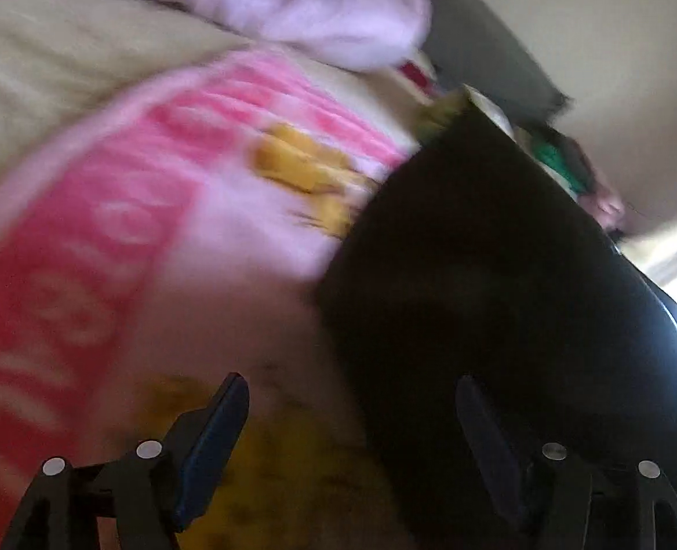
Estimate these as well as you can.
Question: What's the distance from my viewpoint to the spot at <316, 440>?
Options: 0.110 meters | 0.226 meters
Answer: 0.226 meters

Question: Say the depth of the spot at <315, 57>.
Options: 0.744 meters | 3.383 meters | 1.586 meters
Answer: 0.744 meters

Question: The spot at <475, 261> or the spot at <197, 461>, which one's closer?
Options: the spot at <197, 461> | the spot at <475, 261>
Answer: the spot at <197, 461>

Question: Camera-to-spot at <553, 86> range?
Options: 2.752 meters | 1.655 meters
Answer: 1.655 meters

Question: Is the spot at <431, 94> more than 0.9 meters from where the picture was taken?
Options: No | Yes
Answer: Yes

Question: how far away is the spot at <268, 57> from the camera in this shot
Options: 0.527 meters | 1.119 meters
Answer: 0.527 meters

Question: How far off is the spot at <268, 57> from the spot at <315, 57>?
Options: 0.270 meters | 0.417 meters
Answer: 0.270 meters

